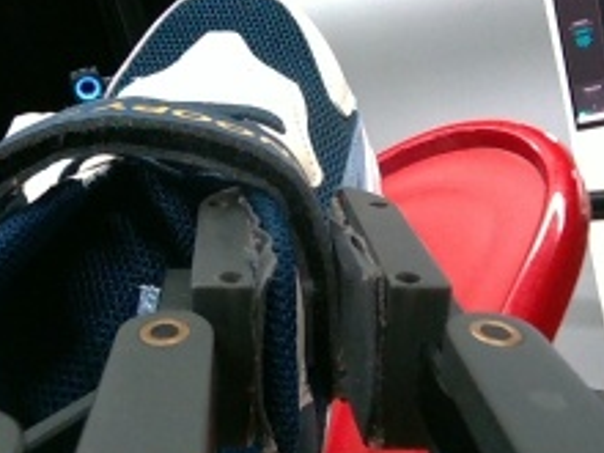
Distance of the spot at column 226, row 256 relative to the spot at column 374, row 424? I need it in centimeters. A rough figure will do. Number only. 3
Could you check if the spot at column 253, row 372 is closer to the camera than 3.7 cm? No.
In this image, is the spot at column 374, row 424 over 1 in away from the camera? Yes.
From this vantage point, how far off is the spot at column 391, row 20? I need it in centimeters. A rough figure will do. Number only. 160
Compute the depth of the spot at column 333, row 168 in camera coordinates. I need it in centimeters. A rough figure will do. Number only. 15
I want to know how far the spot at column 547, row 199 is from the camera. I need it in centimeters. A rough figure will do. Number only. 25
